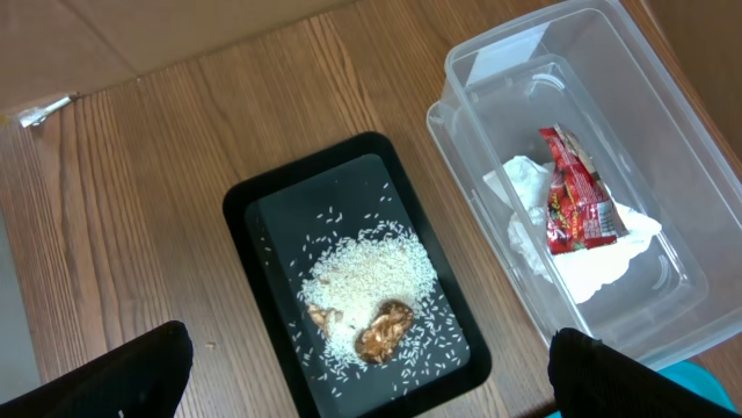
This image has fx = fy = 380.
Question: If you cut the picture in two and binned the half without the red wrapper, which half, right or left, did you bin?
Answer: Left

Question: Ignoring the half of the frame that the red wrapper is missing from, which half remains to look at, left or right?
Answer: Right

